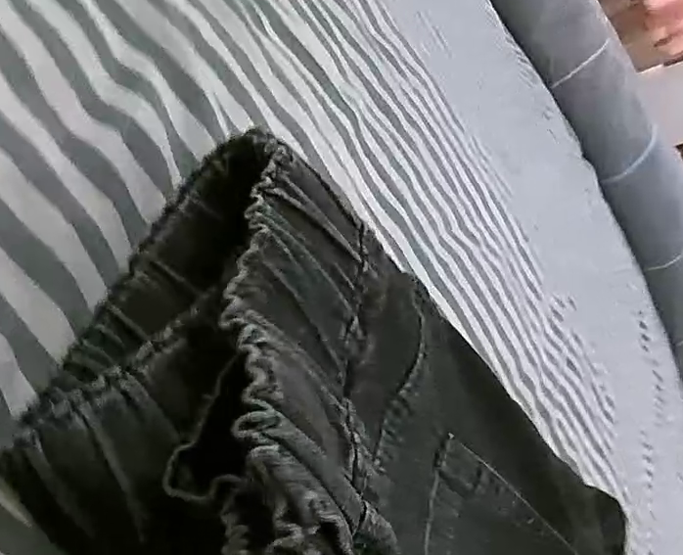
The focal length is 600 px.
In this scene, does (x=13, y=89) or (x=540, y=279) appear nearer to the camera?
(x=13, y=89)

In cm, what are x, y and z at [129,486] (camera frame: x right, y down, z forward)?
(-4.7, 4.4, 12.0)

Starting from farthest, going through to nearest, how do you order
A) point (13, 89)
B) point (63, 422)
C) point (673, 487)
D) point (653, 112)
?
point (653, 112), point (673, 487), point (13, 89), point (63, 422)

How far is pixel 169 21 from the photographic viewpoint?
0.219 metres

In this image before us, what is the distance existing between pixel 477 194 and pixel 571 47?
620mm

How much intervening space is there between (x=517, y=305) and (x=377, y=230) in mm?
159

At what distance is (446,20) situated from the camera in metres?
0.553

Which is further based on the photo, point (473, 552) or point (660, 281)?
point (660, 281)

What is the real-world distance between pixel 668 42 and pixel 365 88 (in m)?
3.412

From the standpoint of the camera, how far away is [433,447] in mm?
201

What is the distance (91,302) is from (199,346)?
0.105 ft

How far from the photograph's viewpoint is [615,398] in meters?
0.561

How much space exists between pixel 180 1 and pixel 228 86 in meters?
0.046

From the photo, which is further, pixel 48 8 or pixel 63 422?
pixel 48 8

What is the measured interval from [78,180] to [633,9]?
352.0 centimetres

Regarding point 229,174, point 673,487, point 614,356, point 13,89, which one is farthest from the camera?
point 673,487

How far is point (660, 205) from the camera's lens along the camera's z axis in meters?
0.972

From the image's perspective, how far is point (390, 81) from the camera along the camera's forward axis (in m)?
0.367

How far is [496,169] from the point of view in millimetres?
474

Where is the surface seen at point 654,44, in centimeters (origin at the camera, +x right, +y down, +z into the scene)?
(172.0, -144.1, 293.2)

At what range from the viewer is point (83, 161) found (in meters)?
0.164

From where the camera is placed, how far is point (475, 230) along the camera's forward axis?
38.3cm

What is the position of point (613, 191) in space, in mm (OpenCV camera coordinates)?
(465, -172, 974)
